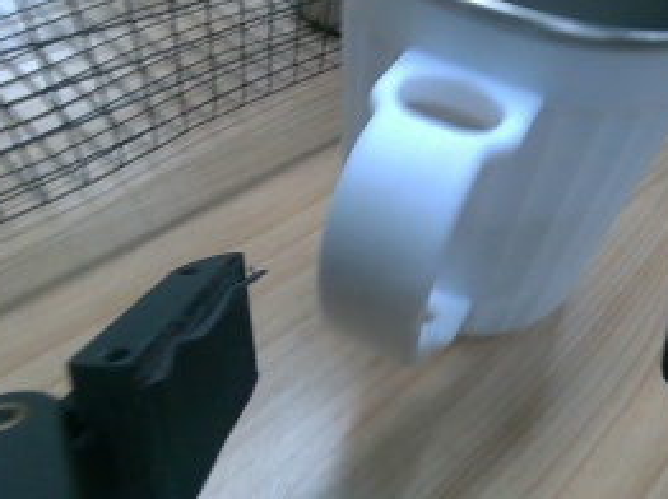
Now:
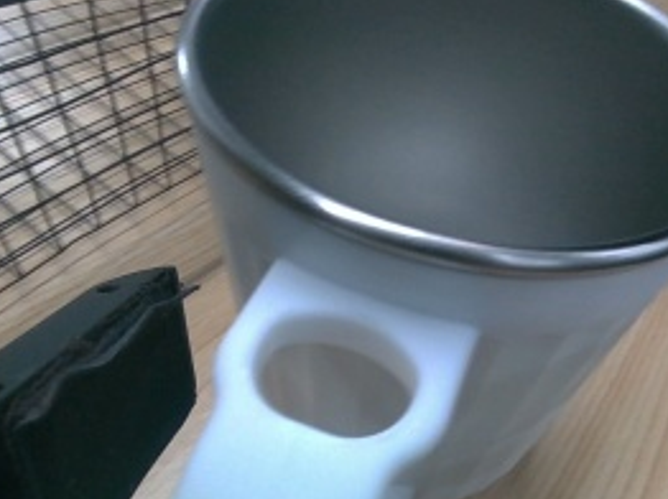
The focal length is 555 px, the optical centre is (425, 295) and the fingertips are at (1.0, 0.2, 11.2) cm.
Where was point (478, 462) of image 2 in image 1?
[522, 279]
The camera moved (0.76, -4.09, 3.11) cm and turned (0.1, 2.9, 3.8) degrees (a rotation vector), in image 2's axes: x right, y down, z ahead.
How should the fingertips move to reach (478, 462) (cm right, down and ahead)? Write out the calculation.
Same point in image 1: (522, 279)
Lens distortion: small
Without the rotation = (522, 279) rotated by (-0.1, -2.9, -3.8) degrees = (492, 275)
Disparity in y = 275 - 462 = -187 px
Pixels from centre = 275 - 295 = -20 px
Depth = (focal length * move down - pixels from centre * move ahead) / disparity = (555 * (-4.09) - (-20) * 3.11) / (-187) = (-2269.95 - (-62.2)) / (-187) = -2207.75 / (-187) = 11.8 cm
Right of the camera = (x - centre x) * depth / focal length = (478 - 425) * 11.8 / 555 = 1.1 cm
Down from the camera = (y - centre y) * depth / focal length = (462 - 295) * 11.8 / 555 = 3.6 cm
Offset = (right, down, depth) - fingertips = (1.1, 3.6, 11.8) - (1.0, 0.2, 11.2) = (0.1, 3.4, 0.6) cm
Is that point where the fingertips would close? no
